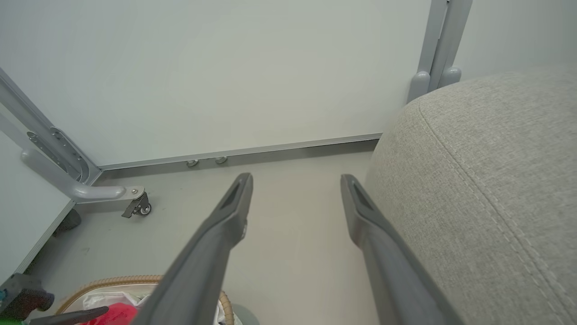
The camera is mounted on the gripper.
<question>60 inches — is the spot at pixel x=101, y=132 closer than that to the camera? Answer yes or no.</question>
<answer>Yes.</answer>
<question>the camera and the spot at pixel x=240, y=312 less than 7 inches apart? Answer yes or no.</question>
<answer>No.</answer>
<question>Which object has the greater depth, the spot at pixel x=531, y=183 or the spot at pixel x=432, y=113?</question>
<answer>The spot at pixel x=432, y=113.</answer>
